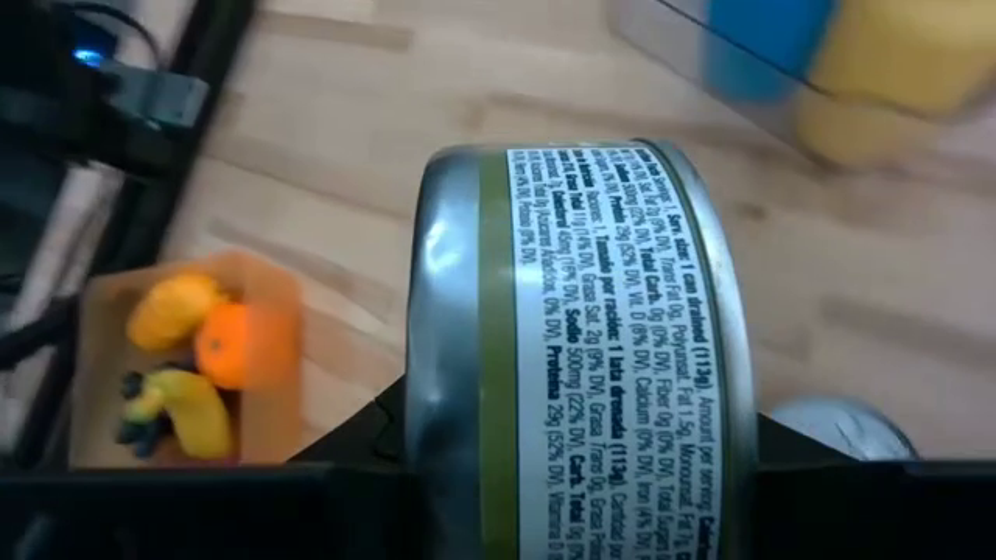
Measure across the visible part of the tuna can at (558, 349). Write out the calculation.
Real span: about 4.2 cm
Endpoints: (408, 349), (747, 349)
Apparent span = 747 - 408 = 339 px
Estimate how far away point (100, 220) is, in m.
0.563
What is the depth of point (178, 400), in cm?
37.6
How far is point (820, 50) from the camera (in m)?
0.251
